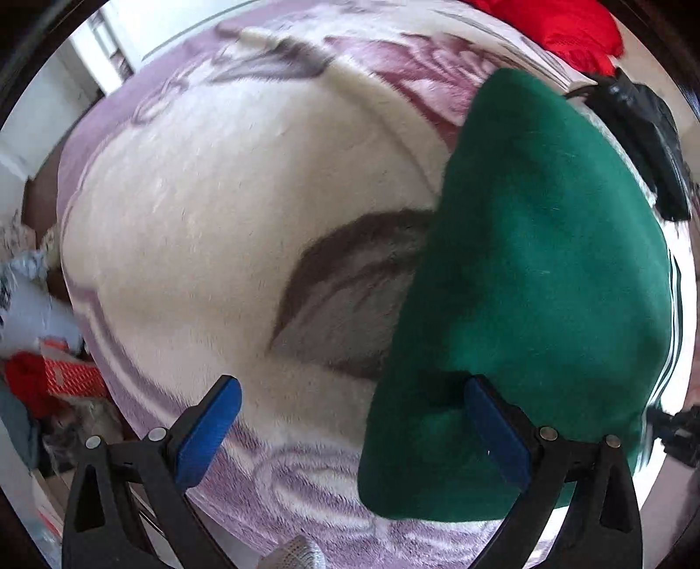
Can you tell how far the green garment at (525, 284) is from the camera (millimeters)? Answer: 100
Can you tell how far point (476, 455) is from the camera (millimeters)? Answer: 96
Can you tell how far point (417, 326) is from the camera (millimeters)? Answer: 114
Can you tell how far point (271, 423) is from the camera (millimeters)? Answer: 149
